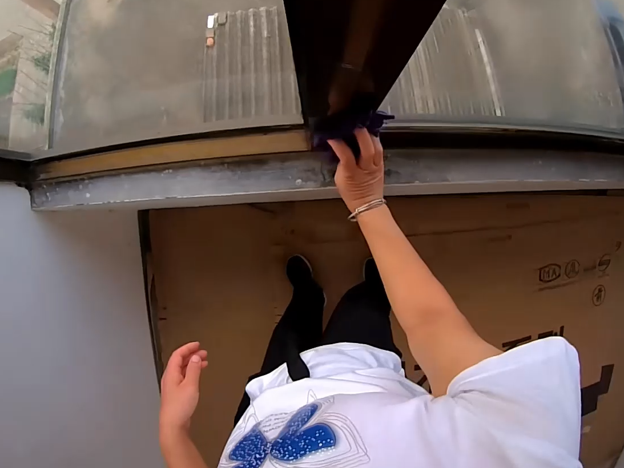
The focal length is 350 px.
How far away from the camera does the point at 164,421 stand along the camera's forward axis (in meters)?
0.392

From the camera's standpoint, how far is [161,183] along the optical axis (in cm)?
68.2

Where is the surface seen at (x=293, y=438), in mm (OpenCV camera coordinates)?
(-12, 198, 300)

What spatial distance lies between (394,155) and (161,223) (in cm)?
104.5

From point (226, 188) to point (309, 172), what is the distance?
171mm

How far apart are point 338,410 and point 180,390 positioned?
0.775ft

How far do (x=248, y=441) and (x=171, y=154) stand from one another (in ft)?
1.840

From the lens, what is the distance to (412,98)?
438.6 centimetres

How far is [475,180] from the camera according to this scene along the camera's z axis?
2.308 ft

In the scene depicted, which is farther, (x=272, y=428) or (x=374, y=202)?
(x=374, y=202)

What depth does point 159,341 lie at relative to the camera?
1.385 m

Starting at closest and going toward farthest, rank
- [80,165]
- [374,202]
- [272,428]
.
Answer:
[272,428], [374,202], [80,165]

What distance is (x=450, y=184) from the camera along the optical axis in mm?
710

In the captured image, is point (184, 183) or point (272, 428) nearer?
point (272, 428)

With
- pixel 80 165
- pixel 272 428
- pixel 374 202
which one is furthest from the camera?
pixel 80 165

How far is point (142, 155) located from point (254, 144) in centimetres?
24.7

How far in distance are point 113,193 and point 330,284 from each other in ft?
3.058

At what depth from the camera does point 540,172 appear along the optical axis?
2.299 ft

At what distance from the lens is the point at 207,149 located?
66.9 cm

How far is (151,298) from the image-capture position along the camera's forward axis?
1374 millimetres

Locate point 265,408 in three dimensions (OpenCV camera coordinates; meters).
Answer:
(-0.055, 0.231, 0.423)

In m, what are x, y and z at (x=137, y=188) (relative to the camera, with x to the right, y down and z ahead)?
(-0.368, -0.096, 0.679)

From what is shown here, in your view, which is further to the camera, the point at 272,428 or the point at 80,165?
the point at 80,165
